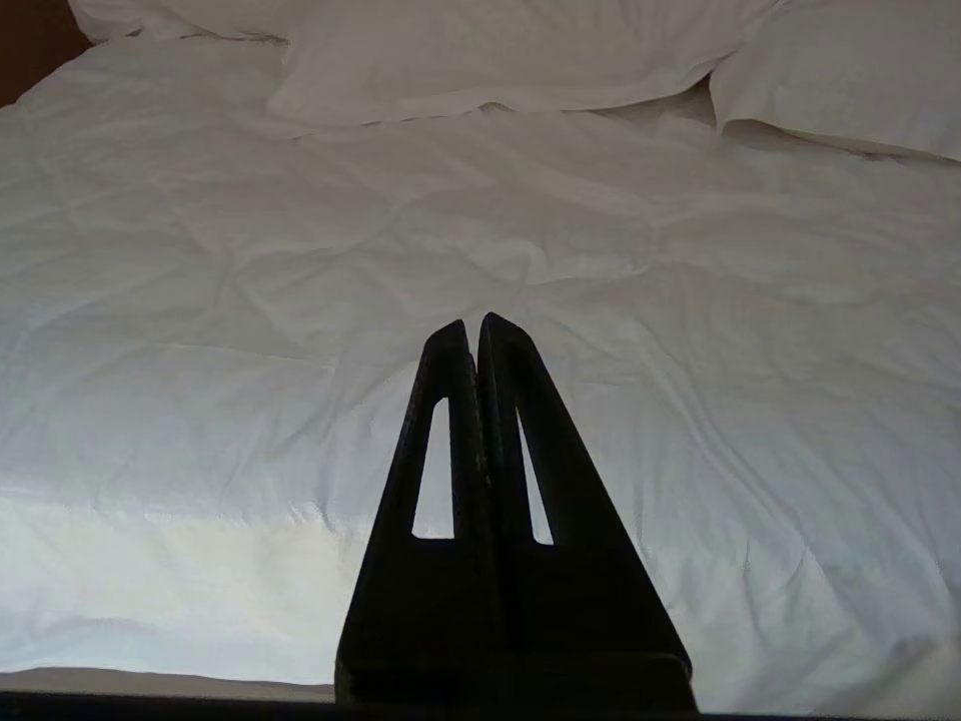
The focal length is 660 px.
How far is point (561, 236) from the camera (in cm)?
70.8
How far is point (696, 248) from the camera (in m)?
0.69
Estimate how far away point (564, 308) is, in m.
0.62
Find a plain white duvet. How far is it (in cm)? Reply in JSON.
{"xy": [101, 331], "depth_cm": 60.8}
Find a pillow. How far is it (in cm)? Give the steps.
Position in the image: (390, 58)
Opposite edges: (286, 62), (716, 62)
Apparent size = 716 - 286 = 430 px
Real size ≈ 59.8 cm
Depth = focal length · real size / apparent size = 660 · 59.8 / 430 = 91.8 cm
